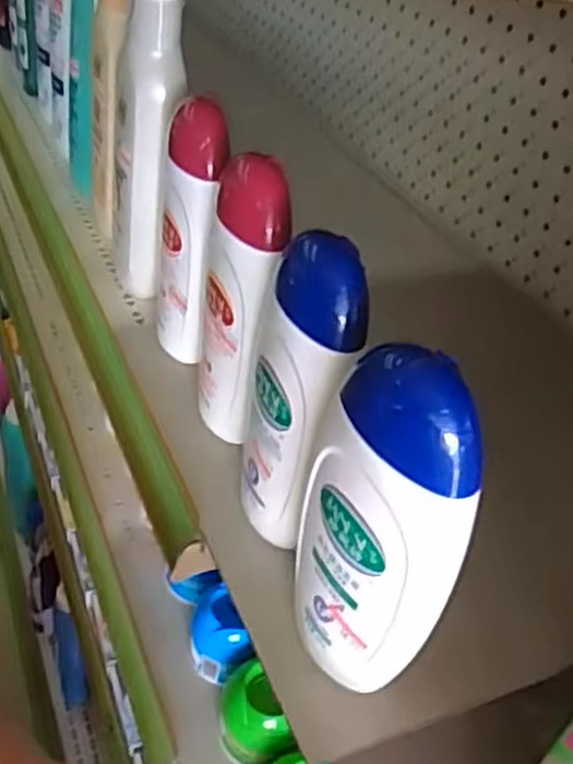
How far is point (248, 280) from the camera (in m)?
0.401
